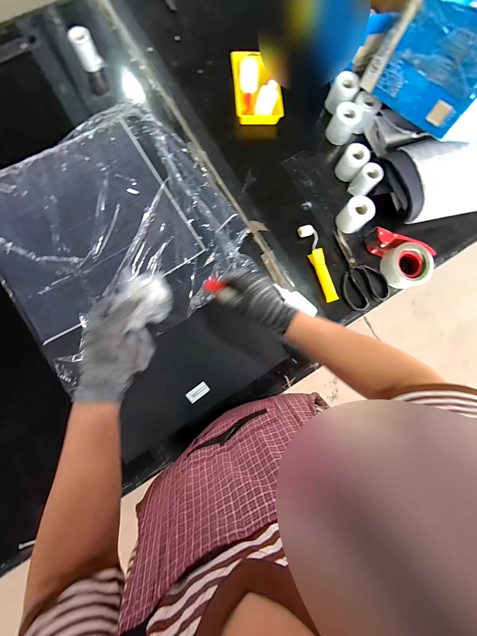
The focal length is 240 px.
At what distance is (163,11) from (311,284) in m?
0.83

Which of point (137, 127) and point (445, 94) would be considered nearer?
point (445, 94)

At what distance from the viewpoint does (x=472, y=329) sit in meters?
1.51

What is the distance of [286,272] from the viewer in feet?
2.02

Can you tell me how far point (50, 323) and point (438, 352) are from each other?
1.89 meters

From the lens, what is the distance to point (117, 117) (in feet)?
1.88

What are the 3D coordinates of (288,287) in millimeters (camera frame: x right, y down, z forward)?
(124, -77, 605)

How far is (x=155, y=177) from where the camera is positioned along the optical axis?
0.57m

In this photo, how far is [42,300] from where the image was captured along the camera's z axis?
53.8cm

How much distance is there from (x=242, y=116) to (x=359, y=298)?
55.3 cm

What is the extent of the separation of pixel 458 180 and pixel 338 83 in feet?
1.25

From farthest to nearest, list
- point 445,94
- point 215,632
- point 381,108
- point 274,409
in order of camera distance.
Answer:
point 381,108, point 445,94, point 274,409, point 215,632

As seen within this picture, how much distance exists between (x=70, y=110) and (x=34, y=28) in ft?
0.73

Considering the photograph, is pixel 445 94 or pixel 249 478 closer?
pixel 249 478

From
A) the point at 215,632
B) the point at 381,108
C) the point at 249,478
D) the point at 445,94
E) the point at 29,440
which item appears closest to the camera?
the point at 215,632

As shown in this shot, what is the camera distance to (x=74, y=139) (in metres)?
0.57

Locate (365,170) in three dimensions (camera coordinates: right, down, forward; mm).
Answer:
(311, -360, 595)

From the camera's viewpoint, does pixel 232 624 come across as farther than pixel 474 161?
No

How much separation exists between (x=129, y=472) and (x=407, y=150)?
3.191ft

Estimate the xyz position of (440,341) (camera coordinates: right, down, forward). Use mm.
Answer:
(1226, 140, 1476)

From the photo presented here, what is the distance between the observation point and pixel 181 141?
1.985 feet

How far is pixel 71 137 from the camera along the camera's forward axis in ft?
1.90

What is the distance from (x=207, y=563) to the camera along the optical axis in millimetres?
208
